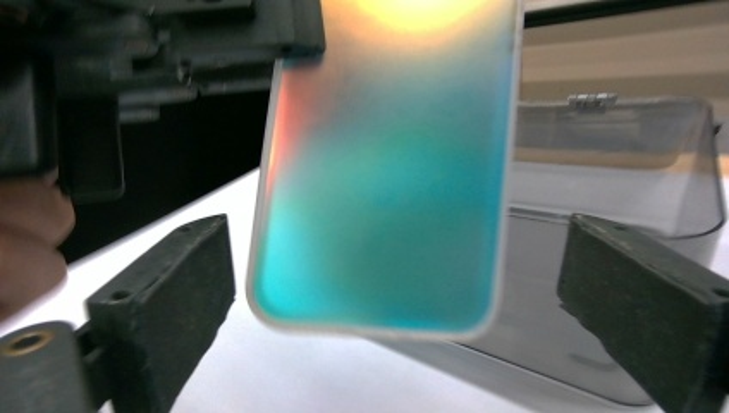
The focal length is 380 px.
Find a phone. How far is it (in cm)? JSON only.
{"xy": [379, 240], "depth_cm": 8.9}
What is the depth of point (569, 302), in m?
0.110
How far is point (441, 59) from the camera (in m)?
0.090
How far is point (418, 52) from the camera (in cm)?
9.0
